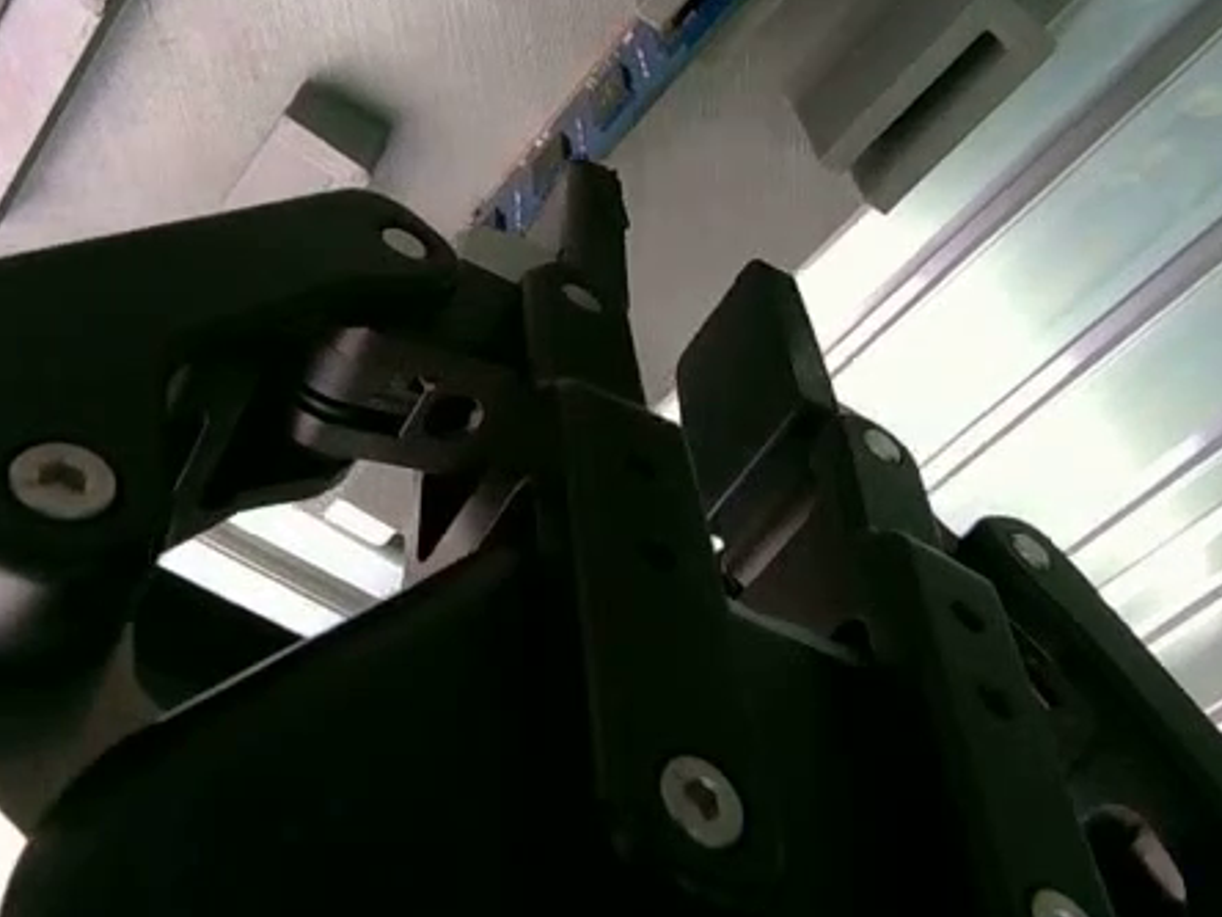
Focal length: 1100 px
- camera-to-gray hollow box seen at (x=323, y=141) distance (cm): 17.4
